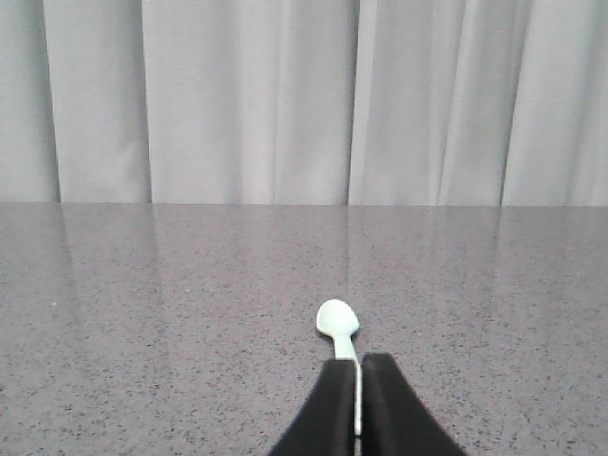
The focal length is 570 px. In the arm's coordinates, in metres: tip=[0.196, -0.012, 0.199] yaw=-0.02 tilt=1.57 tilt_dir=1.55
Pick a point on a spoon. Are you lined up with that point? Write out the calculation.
Spoon: pixel (337, 321)
Spot straight below the gripper: below the picture
Offset right in the picture ≈ 0.002 m
Offset up in the picture ≈ 0.278 m
Picture right, in the arm's axes = (cos(yaw), sin(yaw)) = (cos(-0.02), sin(-0.02)) = (1.000, -0.020)
Picture up, in the arm's axes = (-sin(yaw), cos(yaw)) = (0.020, 1.000)
Move = offset right × picture right + offset up × picture up = 0.002 × (1.000, -0.020) + 0.278 × (0.020, 1.000) = (0.008, 0.278) m
Goal = tip + move = (0.196, -0.012) + (0.008, 0.278) = (0.204, 0.266) m
Distance to move = √(0.008² + 0.278²) = 0.278 m
Lined up (within 0.02 m)? 0.278 ≥ 0.02, so no
